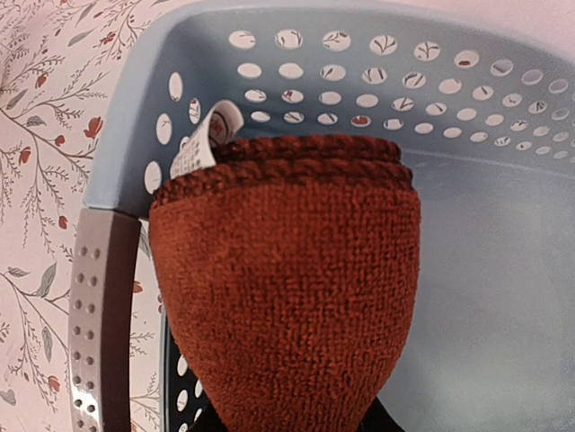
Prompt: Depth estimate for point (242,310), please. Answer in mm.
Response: 54 mm.

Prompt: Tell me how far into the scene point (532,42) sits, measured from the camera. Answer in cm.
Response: 6.7 cm.

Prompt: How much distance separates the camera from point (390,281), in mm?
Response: 56 mm.

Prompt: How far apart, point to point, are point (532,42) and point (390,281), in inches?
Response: 3.6 in.

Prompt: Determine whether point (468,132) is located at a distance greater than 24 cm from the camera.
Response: Nope.

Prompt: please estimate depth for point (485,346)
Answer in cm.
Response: 12.0 cm.

